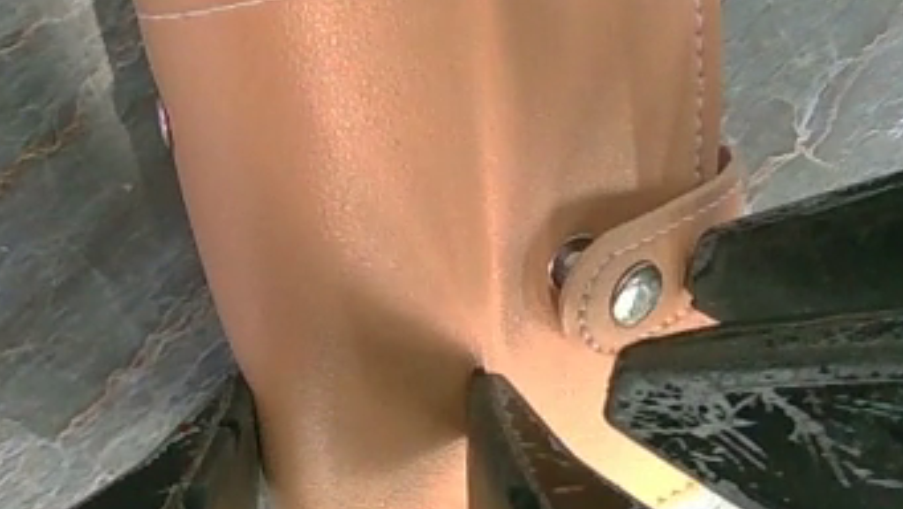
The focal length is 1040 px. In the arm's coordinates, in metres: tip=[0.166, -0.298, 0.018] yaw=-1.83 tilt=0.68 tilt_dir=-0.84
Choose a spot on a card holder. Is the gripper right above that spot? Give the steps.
Card holder: pixel (427, 189)
Going straight down, the gripper lands at: (361, 407)
Gap right in the picture ≈ 0.004 m
Gap up in the picture ≈ 0.034 m
Picture right, in the arm's axes = (cos(yaw), sin(yaw)) = (cos(-1.83), sin(-1.83)) = (-0.256, -0.967)
Picture up, in the arm's axes = (-sin(yaw), cos(yaw)) = (0.967, -0.256)
Move = gap right × picture right + gap up × picture up = 0.004 × (-0.256, -0.967) + 0.034 × (0.967, -0.256) = (0.032, -0.013) m
Target = tip + move = (0.166, -0.298) + (0.032, -0.013) = (0.198, -0.311) m
Distance to move = √(0.032² + (-0.013)²) = 0.035 m
Lined up (within 0.02 m)? 0.035 ≥ 0.02, so no
